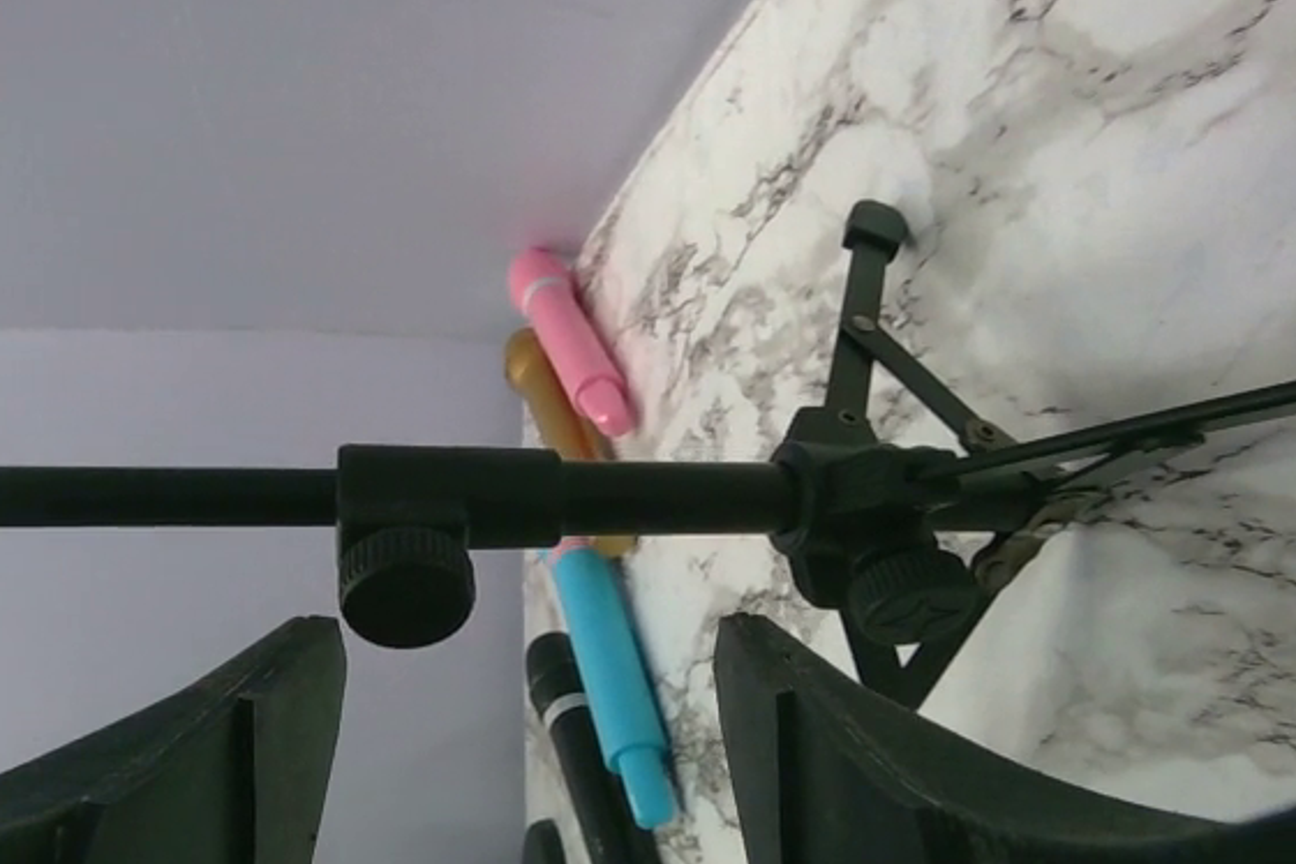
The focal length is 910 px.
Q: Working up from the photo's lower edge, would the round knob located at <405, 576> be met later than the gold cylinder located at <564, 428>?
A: no
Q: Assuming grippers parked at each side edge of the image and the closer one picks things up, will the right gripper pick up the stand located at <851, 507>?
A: yes
